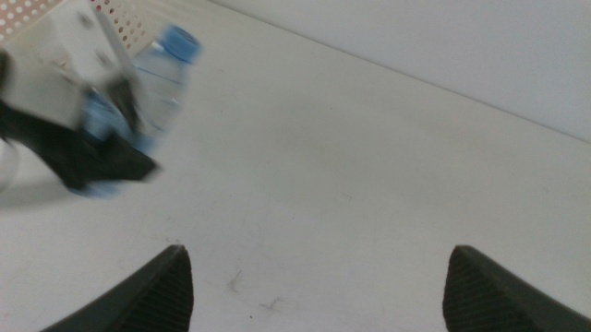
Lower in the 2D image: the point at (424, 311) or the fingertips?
the point at (424, 311)
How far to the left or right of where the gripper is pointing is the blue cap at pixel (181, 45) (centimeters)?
9.3 left
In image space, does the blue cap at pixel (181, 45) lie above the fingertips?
yes
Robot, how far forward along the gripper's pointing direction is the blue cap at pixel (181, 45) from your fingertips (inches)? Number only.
8.8
